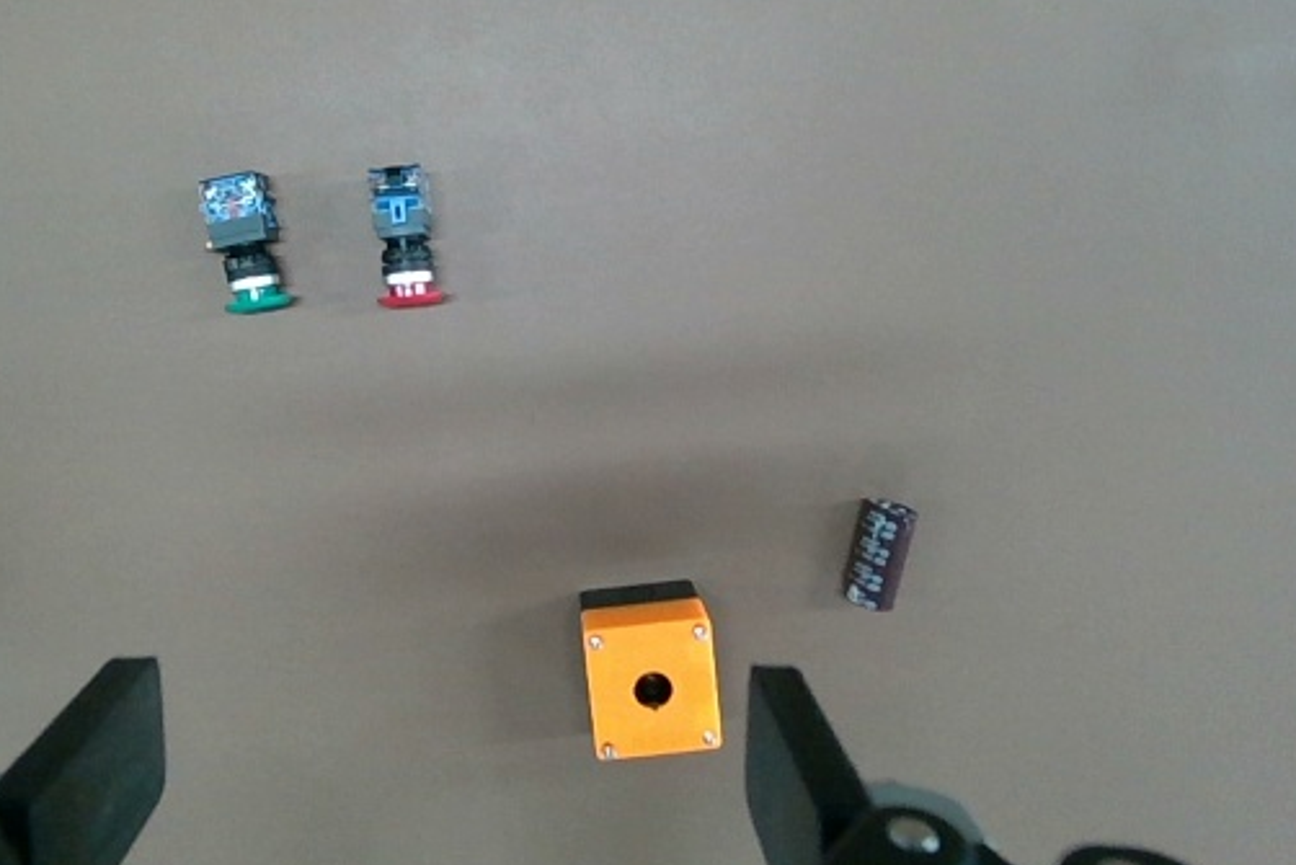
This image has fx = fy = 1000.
Looking through the camera, the orange box is about 22.1 in away.
From the image, the width of the orange box is estimated at 2.9 in.
